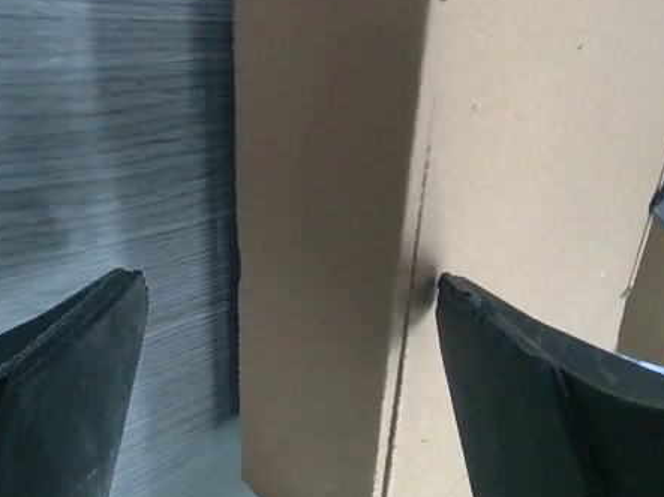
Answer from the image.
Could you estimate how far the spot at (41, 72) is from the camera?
13.5 centimeters
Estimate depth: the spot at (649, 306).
55.5 centimeters
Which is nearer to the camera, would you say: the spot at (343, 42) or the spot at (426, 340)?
the spot at (343, 42)
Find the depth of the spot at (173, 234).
18.0 centimeters
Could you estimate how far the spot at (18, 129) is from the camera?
13.6 centimeters
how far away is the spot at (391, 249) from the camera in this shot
13.7 centimeters
